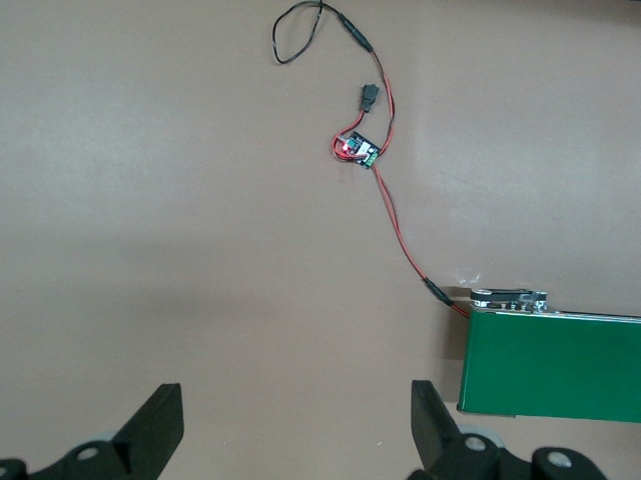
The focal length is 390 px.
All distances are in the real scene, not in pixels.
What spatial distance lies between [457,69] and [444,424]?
565 millimetres

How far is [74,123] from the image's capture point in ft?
1.833

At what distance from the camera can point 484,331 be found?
54.2 centimetres

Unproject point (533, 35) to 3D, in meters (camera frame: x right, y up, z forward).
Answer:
(0.304, 0.303, 0.557)

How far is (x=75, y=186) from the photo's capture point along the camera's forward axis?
0.570 metres

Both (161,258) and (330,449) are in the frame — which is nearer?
(161,258)

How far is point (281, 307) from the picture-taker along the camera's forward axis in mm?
599

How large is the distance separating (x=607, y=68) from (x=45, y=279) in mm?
895

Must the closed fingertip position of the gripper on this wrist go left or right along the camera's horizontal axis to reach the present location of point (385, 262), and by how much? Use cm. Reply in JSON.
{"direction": "right", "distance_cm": 10.4}

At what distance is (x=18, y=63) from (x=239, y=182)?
1.150 ft

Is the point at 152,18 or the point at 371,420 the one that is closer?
the point at 152,18

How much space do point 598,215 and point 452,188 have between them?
0.233m

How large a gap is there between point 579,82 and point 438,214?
28.2 cm

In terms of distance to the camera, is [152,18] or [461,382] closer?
[152,18]

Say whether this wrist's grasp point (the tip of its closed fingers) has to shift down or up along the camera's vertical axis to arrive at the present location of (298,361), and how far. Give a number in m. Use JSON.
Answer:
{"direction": "down", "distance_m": 0.122}

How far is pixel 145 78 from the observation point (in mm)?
554

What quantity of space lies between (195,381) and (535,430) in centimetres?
55.7

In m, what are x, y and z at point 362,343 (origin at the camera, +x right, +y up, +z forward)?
(0.060, -0.156, 0.608)

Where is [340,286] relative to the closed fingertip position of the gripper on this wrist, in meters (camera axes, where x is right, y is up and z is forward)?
(0.036, -0.003, 0.433)

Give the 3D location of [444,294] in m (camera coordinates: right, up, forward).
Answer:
(0.187, -0.078, 0.600)

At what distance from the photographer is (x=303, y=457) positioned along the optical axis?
2.062 ft

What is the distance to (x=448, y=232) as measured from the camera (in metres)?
0.591

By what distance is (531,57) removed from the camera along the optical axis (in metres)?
0.561

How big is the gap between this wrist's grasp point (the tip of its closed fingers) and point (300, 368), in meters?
0.467

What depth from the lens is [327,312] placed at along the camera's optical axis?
60.1 cm
